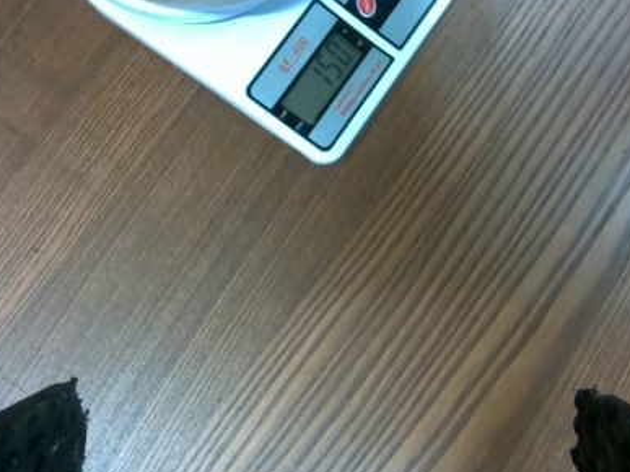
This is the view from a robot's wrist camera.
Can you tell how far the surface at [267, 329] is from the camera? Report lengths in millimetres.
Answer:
293
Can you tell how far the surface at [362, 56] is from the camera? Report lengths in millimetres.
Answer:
289
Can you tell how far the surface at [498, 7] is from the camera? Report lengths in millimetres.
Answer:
311
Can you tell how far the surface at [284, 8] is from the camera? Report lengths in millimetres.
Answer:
284
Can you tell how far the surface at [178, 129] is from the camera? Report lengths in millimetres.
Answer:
301
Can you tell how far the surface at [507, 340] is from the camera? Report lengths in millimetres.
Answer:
296
